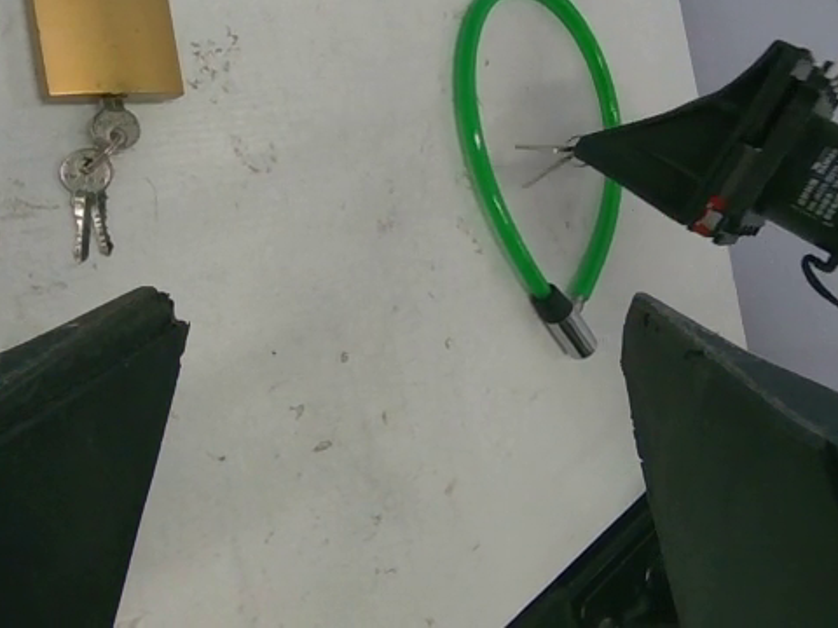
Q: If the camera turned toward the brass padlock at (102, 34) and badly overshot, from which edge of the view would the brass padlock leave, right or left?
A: right
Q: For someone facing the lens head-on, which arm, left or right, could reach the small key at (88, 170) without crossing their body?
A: right
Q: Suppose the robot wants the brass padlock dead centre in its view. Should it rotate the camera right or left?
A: left
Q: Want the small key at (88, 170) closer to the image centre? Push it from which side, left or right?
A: left
